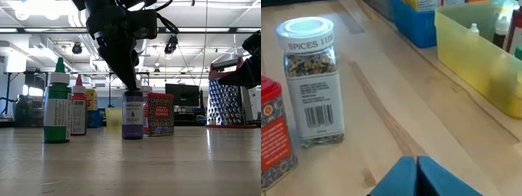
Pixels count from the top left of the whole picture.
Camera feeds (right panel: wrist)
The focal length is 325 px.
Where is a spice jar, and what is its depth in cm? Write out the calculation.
Location: (311, 82)
Opposite edges: (303, 17), (318, 143)
Size in pixels = sqrt((318 - 303)^2 + (143 - 17)^2) = 127 px
Real size: about 11.1 cm
Distance from the camera = focal length * real size / size in pixels = 325 * 11.1 / 127 = 28.4 cm
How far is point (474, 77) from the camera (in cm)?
38.0
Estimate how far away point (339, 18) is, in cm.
58.2
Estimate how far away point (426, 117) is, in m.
0.340
